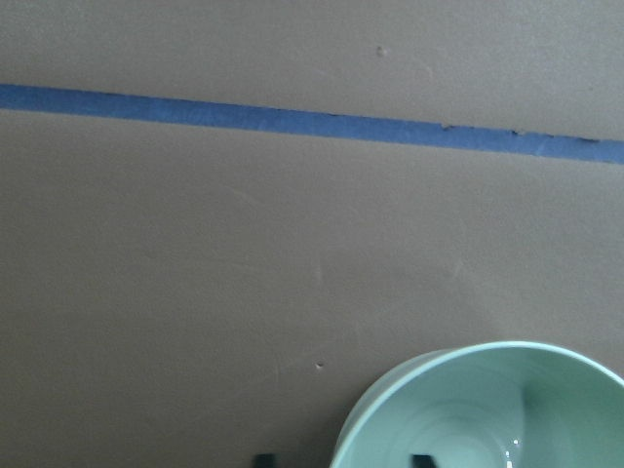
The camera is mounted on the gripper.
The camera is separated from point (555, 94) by 19.4 centimeters.
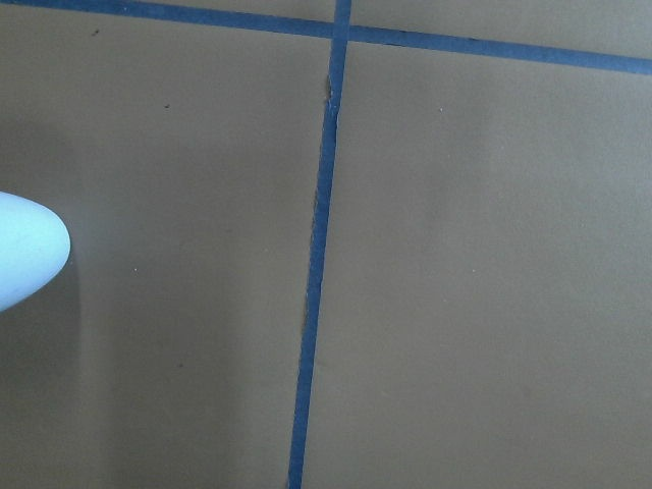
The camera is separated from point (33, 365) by 32.9 centimeters.
